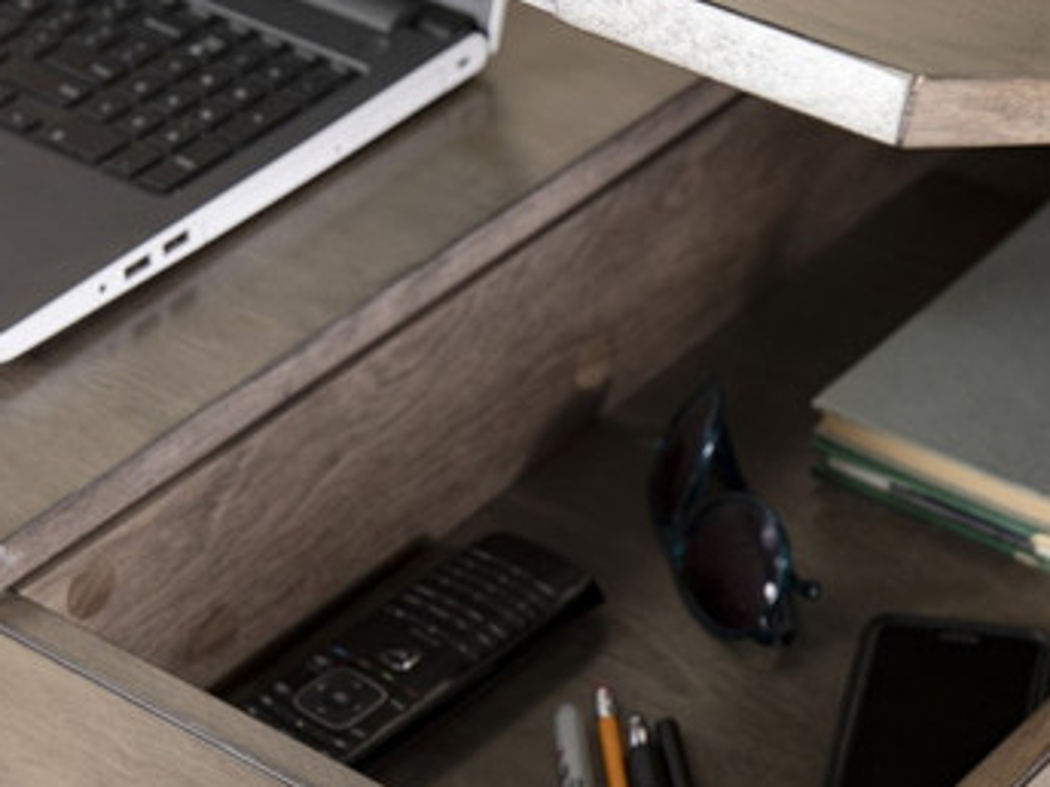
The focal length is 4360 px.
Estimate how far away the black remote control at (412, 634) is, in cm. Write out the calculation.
Edge pixels: (279, 733), (548, 547)
True span across the line of sight ≈ 12.1 cm
Span in pixels = sqrt((548 - 279)^2 + (733 - 547)^2) = 327 px
Distance = focal length * true span / span in pixels = 4360 * 12.1 / 327 = 161.3 cm
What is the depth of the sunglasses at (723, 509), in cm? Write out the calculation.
Edge pixels: (671, 416), (789, 644)
True span across the line of sight ≈ 9.7 cm
Span in pixels = sqrt((789 - 671)^2 + (644 - 416)^2) = 257 px
Distance = focal length * true span / span in pixels = 4360 * 9.7 / 257 = 164.6 cm
